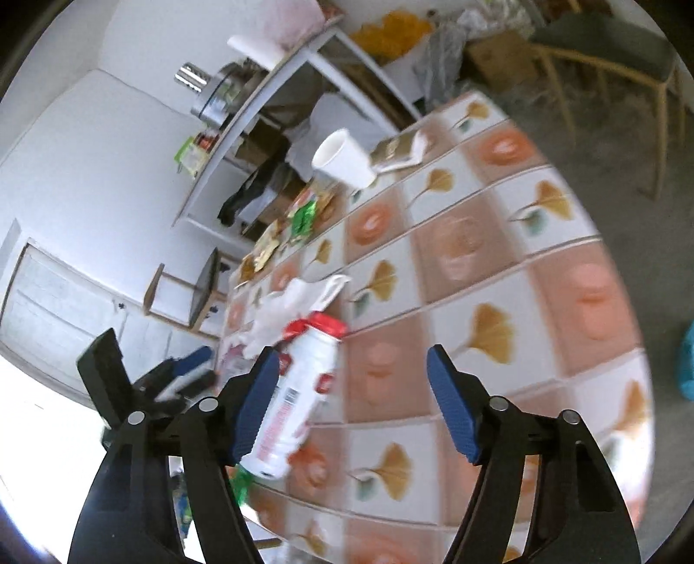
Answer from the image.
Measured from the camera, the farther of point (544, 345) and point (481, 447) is point (544, 345).
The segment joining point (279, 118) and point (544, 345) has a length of 2.258 metres.
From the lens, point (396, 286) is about 0.274 metres away.
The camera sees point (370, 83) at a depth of 1.162 metres.
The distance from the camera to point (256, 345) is 0.309 metres.
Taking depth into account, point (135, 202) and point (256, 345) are 2.030 metres apart.
